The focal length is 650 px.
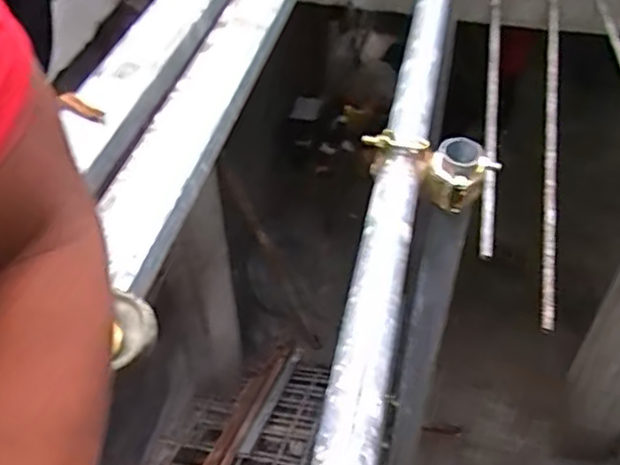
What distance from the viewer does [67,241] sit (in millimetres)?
303

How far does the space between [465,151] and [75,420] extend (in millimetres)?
527

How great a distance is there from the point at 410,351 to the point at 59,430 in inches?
30.50

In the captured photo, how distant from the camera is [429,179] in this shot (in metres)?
0.74

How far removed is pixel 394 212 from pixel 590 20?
2108 millimetres

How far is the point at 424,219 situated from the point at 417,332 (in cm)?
21.1

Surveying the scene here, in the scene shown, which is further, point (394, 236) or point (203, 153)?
point (203, 153)

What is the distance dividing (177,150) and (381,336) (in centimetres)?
37.1

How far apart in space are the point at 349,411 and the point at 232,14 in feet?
2.57

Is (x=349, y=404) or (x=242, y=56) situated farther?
(x=242, y=56)

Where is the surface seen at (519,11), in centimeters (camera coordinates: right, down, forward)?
(81.9, -86.3, 248.4)

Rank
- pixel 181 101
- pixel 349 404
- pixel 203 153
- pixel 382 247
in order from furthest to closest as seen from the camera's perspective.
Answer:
pixel 181 101, pixel 203 153, pixel 382 247, pixel 349 404

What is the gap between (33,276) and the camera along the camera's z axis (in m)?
0.29

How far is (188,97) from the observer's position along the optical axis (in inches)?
35.51

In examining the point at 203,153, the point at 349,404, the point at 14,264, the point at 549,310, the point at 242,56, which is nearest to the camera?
the point at 14,264

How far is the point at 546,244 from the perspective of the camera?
134.7cm

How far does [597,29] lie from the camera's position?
2.36m

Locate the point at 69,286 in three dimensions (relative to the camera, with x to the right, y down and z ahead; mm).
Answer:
(-104, 24, 300)

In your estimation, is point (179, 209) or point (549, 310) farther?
point (549, 310)

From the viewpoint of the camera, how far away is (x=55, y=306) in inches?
11.56

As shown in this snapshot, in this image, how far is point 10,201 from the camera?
0.964 ft

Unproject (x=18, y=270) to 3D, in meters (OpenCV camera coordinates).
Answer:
(-0.120, 0.016, 0.287)

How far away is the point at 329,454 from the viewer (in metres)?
0.50
